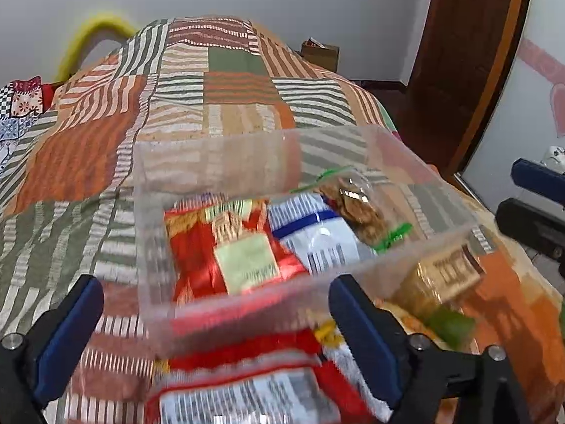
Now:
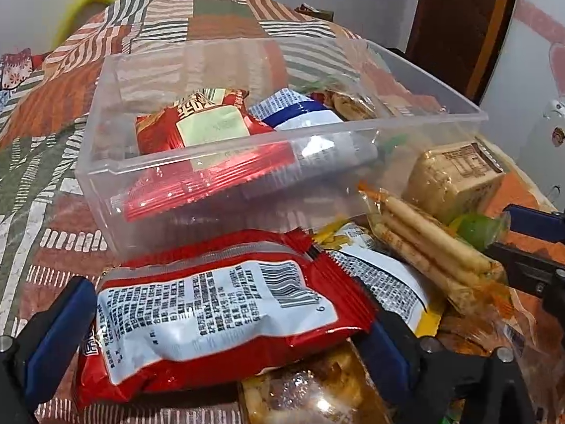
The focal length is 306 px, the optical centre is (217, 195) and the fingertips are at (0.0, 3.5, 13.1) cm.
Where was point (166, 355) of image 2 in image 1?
out of view
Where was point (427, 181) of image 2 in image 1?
[416, 291]
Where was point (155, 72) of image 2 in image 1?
[176, 147]
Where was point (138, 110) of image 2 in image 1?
[162, 190]
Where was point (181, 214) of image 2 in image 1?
[218, 328]
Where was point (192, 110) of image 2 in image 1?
[226, 236]
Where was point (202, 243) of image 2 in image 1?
[237, 346]
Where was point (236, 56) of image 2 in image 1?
[255, 133]
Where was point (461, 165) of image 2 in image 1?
[448, 273]
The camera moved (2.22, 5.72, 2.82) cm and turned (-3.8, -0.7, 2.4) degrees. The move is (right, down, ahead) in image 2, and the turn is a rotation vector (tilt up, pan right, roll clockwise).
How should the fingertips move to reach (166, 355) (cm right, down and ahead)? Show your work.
In image 1: out of view, so can't triangulate
Depth by eye ≈ 8.7 cm
Right of the camera ≈ -1.6 cm
Down from the camera ≈ 5.1 cm
From the fingertips = (right, down, depth) − fingertips = (-1.6, 5.1, 8.7) − (0.0, 3.5, 13.1) = (-1.6, 1.6, -4.4) cm
Would the fingertips close on that exact spot? maybe
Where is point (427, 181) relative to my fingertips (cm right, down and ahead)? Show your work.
In image 1: (416, 291)
Lens distortion: too large to triangulate
Depth by eye ≈ 14.9 cm
Right of the camera ≈ 12.3 cm
Down from the camera ≈ -0.8 cm
From the fingertips = (right, down, depth) − fingertips = (12.3, -0.8, 14.9) − (0.0, 3.5, 13.1) = (12.3, -4.3, 1.8) cm
Would the fingertips close on that exact spot? no
